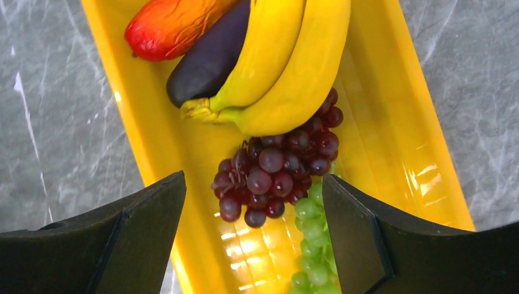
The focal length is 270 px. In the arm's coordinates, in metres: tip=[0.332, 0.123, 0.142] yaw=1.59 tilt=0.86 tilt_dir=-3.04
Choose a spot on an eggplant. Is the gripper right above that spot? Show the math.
Eggplant: pixel (204, 67)
Where the gripper would land: (265, 167)
Offset right in the image ≈ -0.057 m
Offset up in the image ≈ 0.087 m
Image right, in the arm's axes = (cos(yaw), sin(yaw)) = (cos(1.59), sin(1.59)) = (-0.019, 1.000)
Image up, in the arm's axes = (-sin(yaw), cos(yaw)) = (-1.000, -0.019)
Move = offset right · image right + offset up · image up = -0.057 · (-0.019, 1.000) + 0.087 · (-1.000, -0.019) = (-0.086, -0.059) m
Target = tip + move = (0.332, 0.123) + (-0.086, -0.059) = (0.246, 0.064) m
Length of the move = √((-0.086)² + (-0.059)²) = 0.104 m
Lined up (within 0.02 m)? 0.104 ≥ 0.02, so no
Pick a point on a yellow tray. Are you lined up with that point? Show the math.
Yellow tray: pixel (231, 258)
Where the gripper would land: (265, 167)
Offset right in the image ≈ -0.044 m
Offset up in the image ≈ -0.104 m
Image right, in the arm's axes = (cos(yaw), sin(yaw)) = (cos(1.59), sin(1.59)) = (-0.019, 1.000)
Image up, in the arm's axes = (-sin(yaw), cos(yaw)) = (-1.000, -0.019)
Move = offset right · image right + offset up · image up = -0.044 · (-0.019, 1.000) + (-0.104) · (-1.000, -0.019) = (0.105, -0.042) m
Target = tip + move = (0.332, 0.123) + (0.105, -0.042) = (0.437, 0.081) m
Length of the move = √(0.105² + (-0.042)²) = 0.113 m
Lined up (within 0.02 m)? 0.113 ≥ 0.02, so no
